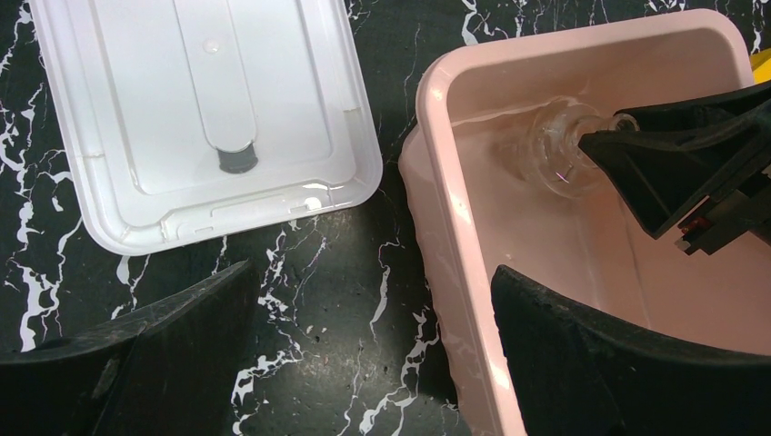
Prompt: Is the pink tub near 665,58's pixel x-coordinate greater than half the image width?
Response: Yes

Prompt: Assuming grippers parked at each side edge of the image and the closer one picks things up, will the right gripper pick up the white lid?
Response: No

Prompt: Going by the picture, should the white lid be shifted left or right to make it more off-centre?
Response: Left

